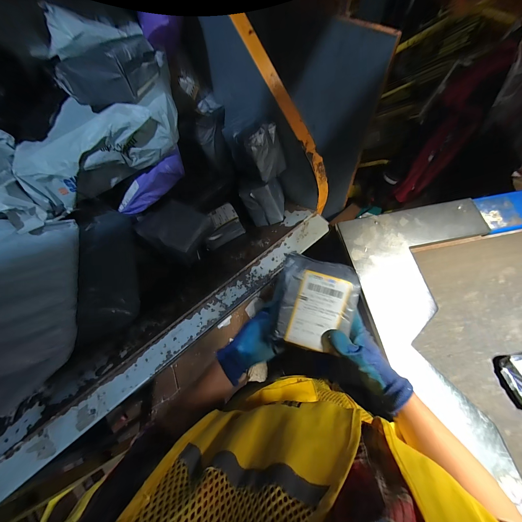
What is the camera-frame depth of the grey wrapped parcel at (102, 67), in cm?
40.5
